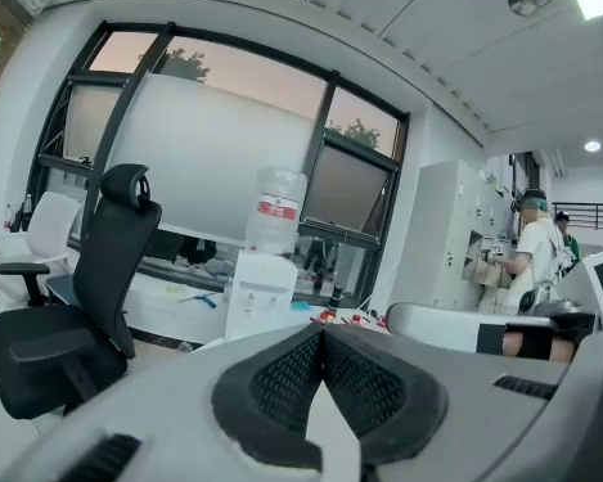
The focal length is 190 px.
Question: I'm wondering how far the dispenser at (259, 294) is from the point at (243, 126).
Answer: roughly 1.35m

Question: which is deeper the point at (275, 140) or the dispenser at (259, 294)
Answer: the point at (275, 140)

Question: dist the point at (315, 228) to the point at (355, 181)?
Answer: roughly 0.63m

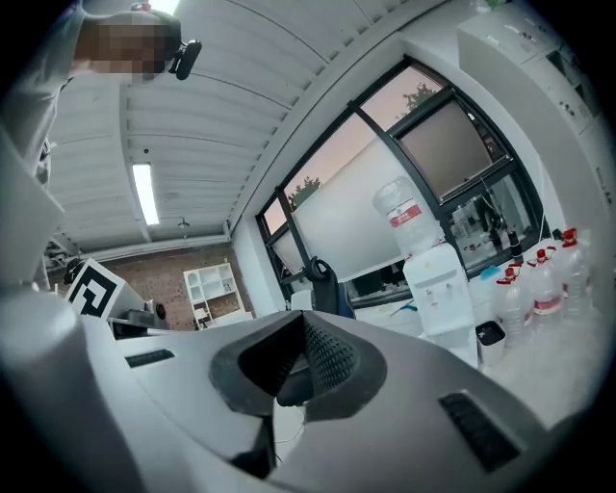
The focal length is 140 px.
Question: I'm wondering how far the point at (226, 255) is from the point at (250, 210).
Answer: roughly 1.39m

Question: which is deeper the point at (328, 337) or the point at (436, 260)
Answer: the point at (436, 260)

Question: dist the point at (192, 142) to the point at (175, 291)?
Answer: roughly 2.78m

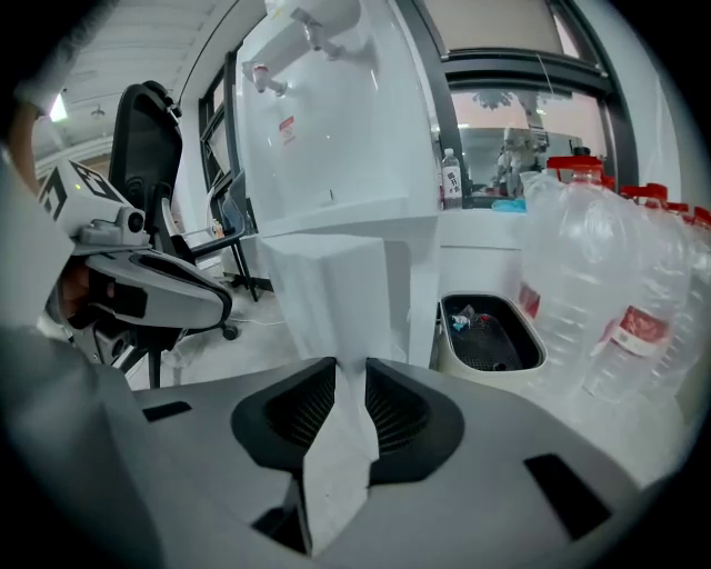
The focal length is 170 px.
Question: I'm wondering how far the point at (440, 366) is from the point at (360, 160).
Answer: roughly 0.36m

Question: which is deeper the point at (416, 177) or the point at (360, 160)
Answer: the point at (360, 160)

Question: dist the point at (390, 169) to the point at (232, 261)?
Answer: roughly 1.54m

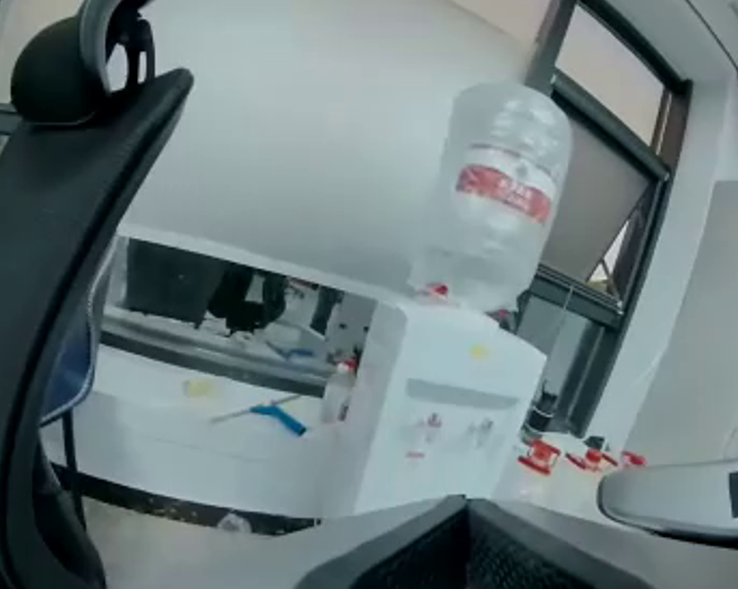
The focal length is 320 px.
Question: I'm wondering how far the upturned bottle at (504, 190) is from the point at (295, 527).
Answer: roughly 1.10m

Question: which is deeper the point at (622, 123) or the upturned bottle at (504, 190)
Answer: the point at (622, 123)

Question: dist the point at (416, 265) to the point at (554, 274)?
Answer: roughly 0.91m

